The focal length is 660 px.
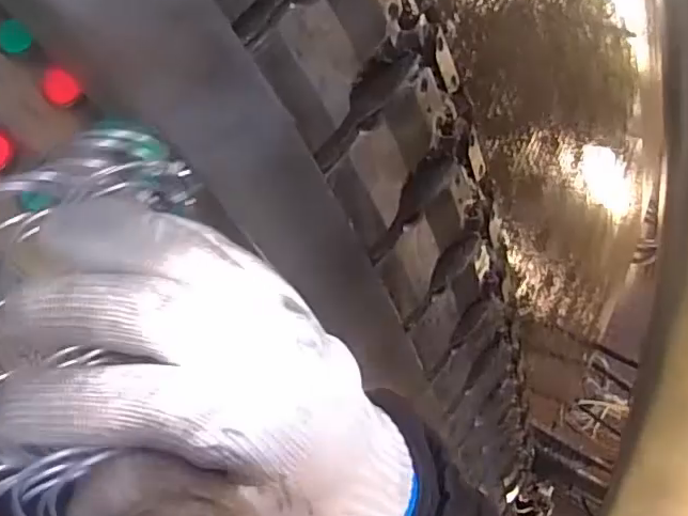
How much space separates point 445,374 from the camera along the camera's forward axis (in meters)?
0.531

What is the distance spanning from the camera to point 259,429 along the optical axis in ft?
0.588

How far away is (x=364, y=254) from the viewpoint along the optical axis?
371 mm

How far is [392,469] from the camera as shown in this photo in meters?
0.242

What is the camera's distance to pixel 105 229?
0.639 ft

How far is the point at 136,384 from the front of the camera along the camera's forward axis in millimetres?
172

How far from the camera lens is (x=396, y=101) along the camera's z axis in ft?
1.136
